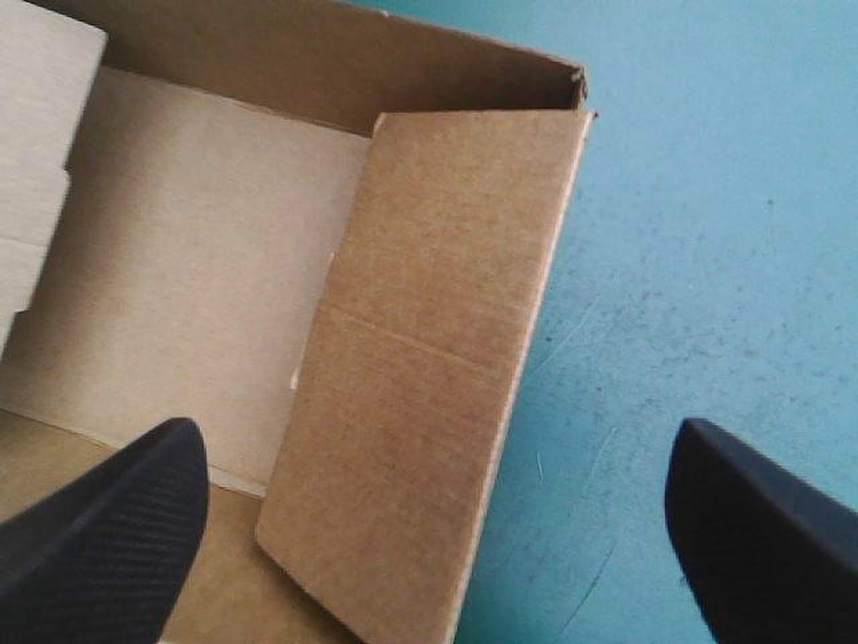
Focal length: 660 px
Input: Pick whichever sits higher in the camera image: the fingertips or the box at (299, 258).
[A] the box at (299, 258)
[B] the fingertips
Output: A
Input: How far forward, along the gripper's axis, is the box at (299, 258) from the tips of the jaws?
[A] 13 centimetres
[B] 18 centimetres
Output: B
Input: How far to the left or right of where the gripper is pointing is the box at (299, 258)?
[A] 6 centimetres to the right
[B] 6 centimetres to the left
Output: B
